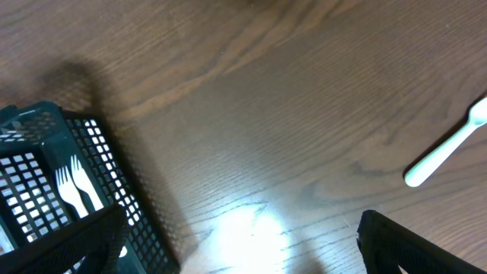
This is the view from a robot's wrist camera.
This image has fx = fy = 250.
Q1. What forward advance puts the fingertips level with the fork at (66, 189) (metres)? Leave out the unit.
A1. 0.208

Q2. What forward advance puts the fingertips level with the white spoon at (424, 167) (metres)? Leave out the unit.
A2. 0.199

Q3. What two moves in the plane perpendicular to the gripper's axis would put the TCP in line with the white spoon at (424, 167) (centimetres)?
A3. 23.4 right / 9.6 down

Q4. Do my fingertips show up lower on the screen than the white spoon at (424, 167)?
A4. yes

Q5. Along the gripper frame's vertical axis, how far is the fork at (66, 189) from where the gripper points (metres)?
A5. 0.140 down

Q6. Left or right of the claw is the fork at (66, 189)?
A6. left

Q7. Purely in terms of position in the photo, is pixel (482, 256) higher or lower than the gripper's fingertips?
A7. lower

